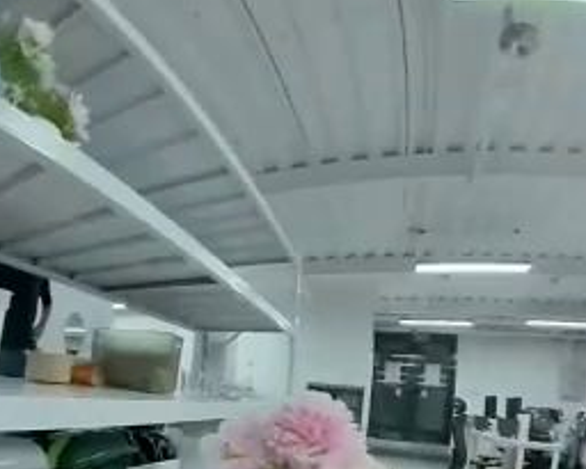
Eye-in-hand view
Point x=365, y=271 and point x=140, y=387: which of them is farther from the lens? Answer in a sentence.
=> Checking point x=365, y=271 against point x=140, y=387, the farther from the camera turns out to be point x=365, y=271.
Can you see whether point x=346, y=293 or point x=181, y=191 is farther from the camera? Answer in a sentence.
=> Out of point x=346, y=293 and point x=181, y=191, the one further from the camera is point x=346, y=293.
How far back from the lens is point x=326, y=161? Answer in a sentence.
=> Along the camera's viewing axis, point x=326, y=161 is 3.10 m out.
How far into the scene is point x=394, y=147, counting from the camera? Answer in a sentence.
=> In camera coordinates, point x=394, y=147 has a depth of 2.93 m.
How far back from the lens is point x=252, y=101? Answer in a sentence.
=> The range from the camera to point x=252, y=101 is 2.45 m.
